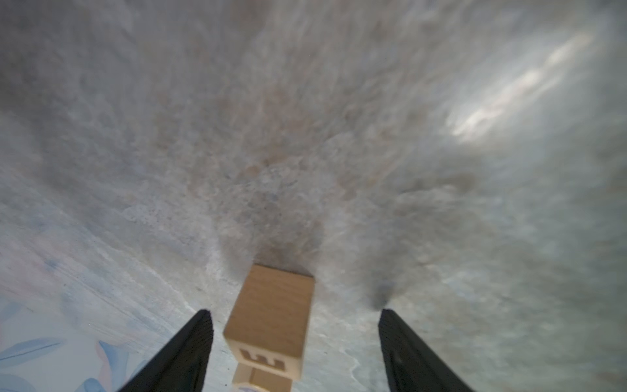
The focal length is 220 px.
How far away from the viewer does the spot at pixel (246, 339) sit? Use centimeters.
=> The depth is 8.0 centimeters.
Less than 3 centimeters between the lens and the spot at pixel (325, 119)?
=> No.
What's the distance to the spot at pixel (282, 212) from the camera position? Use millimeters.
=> Depth: 77 millimeters.
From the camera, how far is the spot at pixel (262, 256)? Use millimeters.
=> I'd say 97 millimeters.
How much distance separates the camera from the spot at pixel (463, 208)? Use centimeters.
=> 5.9 centimeters, roughly.
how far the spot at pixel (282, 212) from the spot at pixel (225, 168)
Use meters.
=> My estimate is 0.023 meters.
